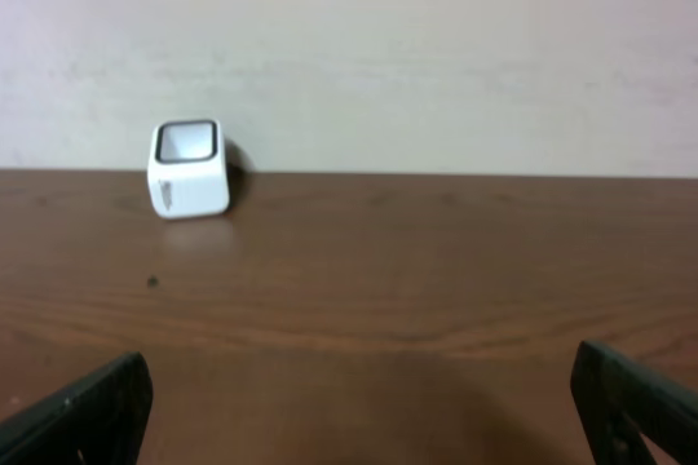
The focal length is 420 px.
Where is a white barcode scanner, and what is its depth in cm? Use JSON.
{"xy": [185, 167], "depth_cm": 46.8}
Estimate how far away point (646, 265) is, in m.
0.407
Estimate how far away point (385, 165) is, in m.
0.589
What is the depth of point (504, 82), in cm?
52.0
